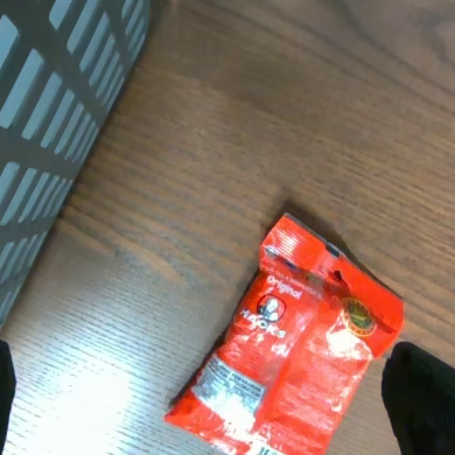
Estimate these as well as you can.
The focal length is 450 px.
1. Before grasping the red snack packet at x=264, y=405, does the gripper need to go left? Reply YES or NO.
NO
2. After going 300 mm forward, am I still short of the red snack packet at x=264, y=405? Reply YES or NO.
NO
